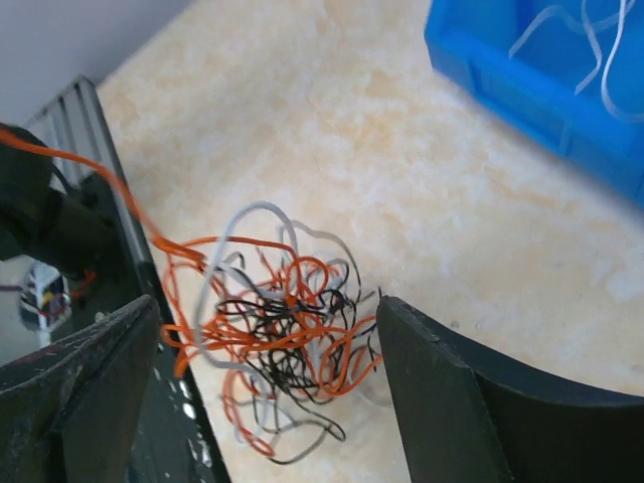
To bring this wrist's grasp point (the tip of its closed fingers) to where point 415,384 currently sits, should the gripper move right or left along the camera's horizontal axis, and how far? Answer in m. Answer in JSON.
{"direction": "right", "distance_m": 0.042}

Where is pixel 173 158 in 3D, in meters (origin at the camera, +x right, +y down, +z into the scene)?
(-0.149, -0.083, 0.423)

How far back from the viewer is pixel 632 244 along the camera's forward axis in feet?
0.785

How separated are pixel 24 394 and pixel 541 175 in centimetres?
28.2

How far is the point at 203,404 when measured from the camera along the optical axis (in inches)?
11.60

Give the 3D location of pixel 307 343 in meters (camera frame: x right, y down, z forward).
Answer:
(-0.009, 0.060, 0.258)

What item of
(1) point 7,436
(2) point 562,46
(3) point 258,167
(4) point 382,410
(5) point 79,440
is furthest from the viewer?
(3) point 258,167

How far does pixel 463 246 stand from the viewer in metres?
0.274

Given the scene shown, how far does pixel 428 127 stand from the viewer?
32.1 centimetres

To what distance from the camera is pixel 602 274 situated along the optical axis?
239 millimetres

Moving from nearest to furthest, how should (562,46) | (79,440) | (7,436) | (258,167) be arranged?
(7,436)
(79,440)
(562,46)
(258,167)

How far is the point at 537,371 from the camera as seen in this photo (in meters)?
0.089

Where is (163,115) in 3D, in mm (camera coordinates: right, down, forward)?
(-174, -139, 463)

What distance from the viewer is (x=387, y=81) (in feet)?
1.163

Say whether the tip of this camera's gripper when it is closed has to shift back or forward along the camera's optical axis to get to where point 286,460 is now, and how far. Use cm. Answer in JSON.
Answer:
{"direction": "forward", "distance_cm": 11.0}

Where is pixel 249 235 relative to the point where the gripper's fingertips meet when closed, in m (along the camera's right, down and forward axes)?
(-0.041, -0.026, 0.195)

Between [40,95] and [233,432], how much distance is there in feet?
1.809

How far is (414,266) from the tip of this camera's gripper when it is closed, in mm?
152

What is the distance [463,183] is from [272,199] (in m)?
0.144

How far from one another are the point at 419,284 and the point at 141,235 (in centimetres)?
26.0

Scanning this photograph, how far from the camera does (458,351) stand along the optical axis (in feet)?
0.320

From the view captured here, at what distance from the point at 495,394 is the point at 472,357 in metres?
0.019

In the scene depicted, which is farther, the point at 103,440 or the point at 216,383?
the point at 216,383

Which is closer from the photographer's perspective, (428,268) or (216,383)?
(428,268)

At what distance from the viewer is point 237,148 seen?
1.284ft

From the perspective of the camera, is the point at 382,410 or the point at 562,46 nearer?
the point at 382,410

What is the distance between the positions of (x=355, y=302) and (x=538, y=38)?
21.3cm
